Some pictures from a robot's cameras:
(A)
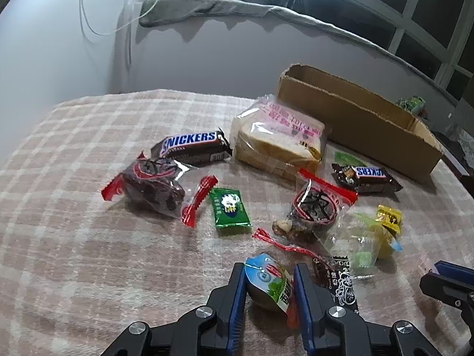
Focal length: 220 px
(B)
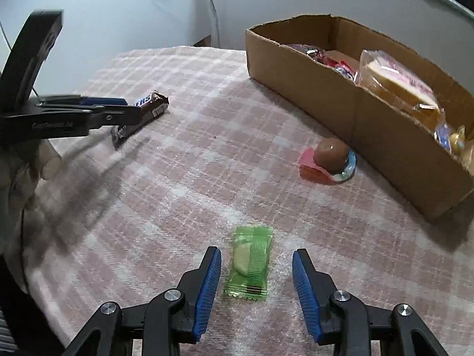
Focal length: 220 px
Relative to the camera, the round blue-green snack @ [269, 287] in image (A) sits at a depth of 10.5 centimeters.
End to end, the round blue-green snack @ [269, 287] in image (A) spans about 3.1 centimeters.
